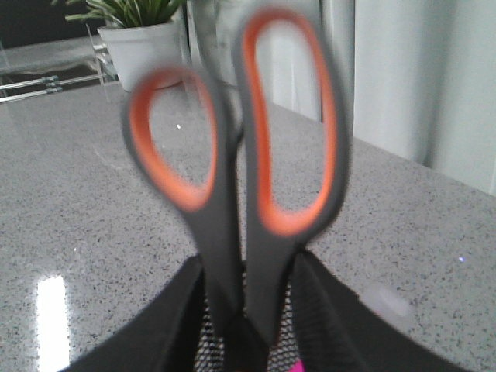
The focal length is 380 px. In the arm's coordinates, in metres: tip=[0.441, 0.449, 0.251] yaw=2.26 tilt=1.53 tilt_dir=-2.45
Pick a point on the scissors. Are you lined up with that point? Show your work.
Scissors: pixel (245, 315)
Where the gripper would land if it went straight down: (253, 281)
Gap right in the image: about -0.003 m
Gap up in the image: about -0.011 m
Image right, in the arm's axes = (cos(yaw), sin(yaw)) = (cos(2.26), sin(2.26)) = (-0.636, 0.772)
Image up, in the arm's axes = (-sin(yaw), cos(yaw)) = (-0.772, -0.636)
Move = gap right * image right + gap up * image up = -0.003 * (-0.636, 0.772) + (-0.011) * (-0.772, -0.636) = (0.010, 0.005) m
Target = tip + move = (0.441, 0.449) + (0.010, 0.005) = (0.451, 0.454) m
Length of the move = sqrt(0.010^2 + 0.005^2) = 0.011 m
Lined up (within 0.02 m)? 0.011 < 0.02, so yes
